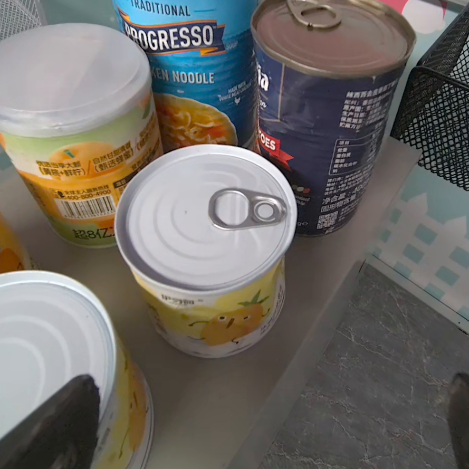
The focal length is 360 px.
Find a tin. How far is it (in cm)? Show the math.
Location: (335, 44)
Endpoints: (258, 90), (384, 132)
Size in the image = sqrt((384 - 258)^2 + (132 - 90)^2) = 133 px
True size: about 6.2 cm
Distance = focal length * true size / size in the image = 360 * 6.2 / 133 = 16.8 cm
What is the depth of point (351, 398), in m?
0.490
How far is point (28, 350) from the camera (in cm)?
11.2
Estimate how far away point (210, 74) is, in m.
0.199
